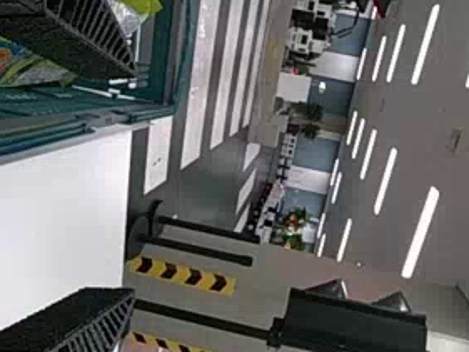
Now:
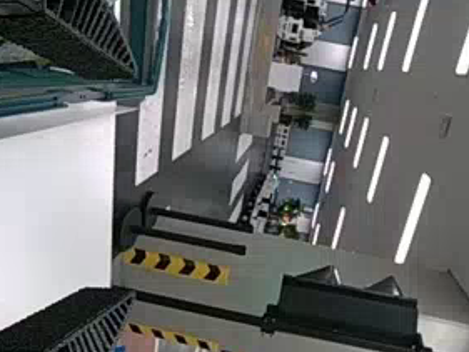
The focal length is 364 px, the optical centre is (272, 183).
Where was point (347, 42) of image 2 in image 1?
[356, 53]
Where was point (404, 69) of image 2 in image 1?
[413, 81]
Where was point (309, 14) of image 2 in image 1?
[318, 25]
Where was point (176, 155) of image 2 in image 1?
[184, 164]
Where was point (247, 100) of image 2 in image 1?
[256, 110]
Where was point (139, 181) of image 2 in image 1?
[147, 189]
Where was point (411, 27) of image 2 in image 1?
[420, 40]
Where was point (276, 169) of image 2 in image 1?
[282, 178]
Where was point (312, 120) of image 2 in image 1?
[319, 130]
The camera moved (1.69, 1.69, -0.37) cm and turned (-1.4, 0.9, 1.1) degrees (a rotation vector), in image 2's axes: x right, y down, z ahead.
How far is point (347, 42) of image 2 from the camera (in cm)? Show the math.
Same point in image 1: (356, 53)
Lens distortion: small
With the camera's turn undone = (356, 53) rotated by (1.4, -0.9, -1.1) degrees = (348, 42)
Disparity in x = 348 - 347 = 1 px, too small to triangulate
Depth by eye ~ 1490.7 cm
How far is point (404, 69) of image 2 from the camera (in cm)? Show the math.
Same point in image 1: (413, 81)
Lens distortion: small
With the camera's turn undone = (413, 81) rotated by (1.4, -0.9, -1.1) degrees = (405, 69)
Disparity in x = 405 - 404 = 1 px, too small to triangulate
Depth by eye ~ 623.1 cm
